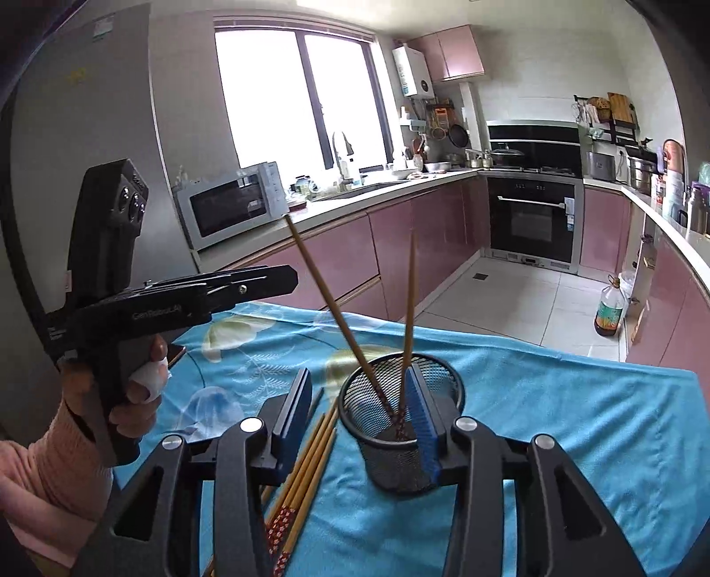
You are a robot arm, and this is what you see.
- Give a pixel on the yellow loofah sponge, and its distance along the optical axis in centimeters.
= not in view
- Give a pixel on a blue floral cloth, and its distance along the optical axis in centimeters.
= (555, 400), 22.6 centimeters
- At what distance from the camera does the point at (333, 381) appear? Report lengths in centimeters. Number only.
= 33.9
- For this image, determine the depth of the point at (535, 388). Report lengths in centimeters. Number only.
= 24.8
